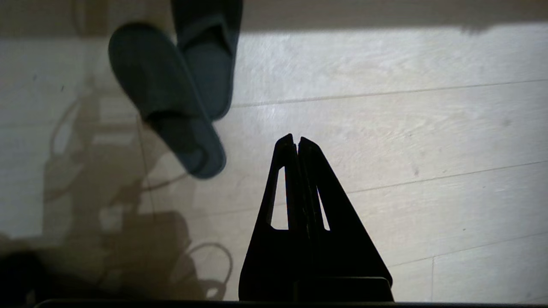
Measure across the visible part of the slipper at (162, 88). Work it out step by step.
Physical span ≈ 27.6 cm
Endpoints: (122, 26), (217, 173)
Span in pixels = sqrt((217 - 122)^2 + (173 - 26)^2) = 175 px
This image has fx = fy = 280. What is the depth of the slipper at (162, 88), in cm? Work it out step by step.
Depth = focal length * physical span / span in pixels = 280 * 27.6 / 175 = 44.2 cm
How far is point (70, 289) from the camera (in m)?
0.49
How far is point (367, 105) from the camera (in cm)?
55.0
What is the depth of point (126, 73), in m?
0.44
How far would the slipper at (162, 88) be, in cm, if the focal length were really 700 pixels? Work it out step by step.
Depth = focal length * physical span / span in pixels = 700 * 27.6 / 175 = 110.4 cm
